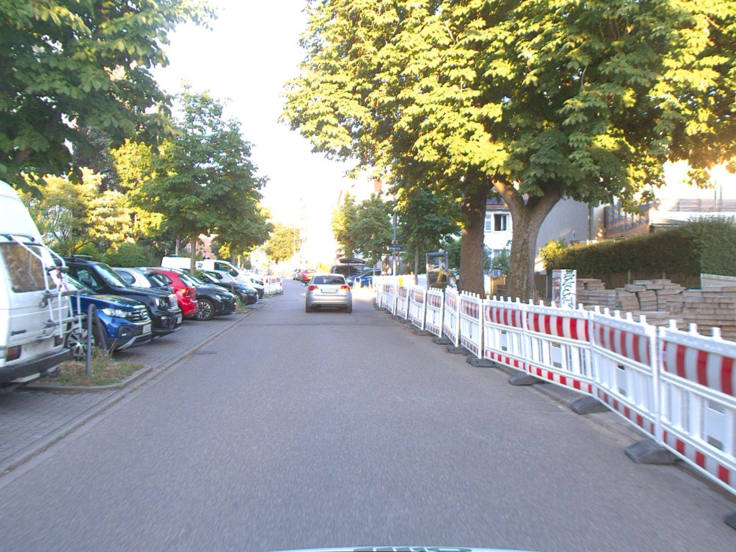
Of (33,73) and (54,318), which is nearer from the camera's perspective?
(54,318)

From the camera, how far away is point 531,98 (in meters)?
18.8

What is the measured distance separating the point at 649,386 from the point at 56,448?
538cm

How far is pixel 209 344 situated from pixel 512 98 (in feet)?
30.6

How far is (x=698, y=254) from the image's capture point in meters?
19.5

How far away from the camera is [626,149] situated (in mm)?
18072

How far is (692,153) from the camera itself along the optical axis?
22782 millimetres

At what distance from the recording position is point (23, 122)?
33.9ft

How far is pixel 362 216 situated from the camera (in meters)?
57.5

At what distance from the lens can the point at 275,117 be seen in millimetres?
19583

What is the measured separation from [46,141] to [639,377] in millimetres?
8215

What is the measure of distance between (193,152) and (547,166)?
599 inches

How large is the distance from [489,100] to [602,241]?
28.7 ft

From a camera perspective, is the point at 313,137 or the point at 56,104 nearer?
the point at 56,104

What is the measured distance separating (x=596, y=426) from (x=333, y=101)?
44.2 ft

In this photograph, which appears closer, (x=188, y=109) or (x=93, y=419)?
(x=93, y=419)

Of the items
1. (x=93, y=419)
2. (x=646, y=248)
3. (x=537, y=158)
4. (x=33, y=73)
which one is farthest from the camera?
(x=646, y=248)

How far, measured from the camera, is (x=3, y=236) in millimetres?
7976

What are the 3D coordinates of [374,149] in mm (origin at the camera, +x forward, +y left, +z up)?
(25429, -216, 4124)

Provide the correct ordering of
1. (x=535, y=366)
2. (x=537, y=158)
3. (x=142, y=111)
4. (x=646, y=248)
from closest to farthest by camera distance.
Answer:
1. (x=535, y=366)
2. (x=142, y=111)
3. (x=537, y=158)
4. (x=646, y=248)

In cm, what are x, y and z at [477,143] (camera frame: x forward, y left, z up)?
(1902, -281, 325)

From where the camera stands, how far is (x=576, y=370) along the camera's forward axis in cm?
926

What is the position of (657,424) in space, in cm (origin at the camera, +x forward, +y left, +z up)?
(667, -261, -127)
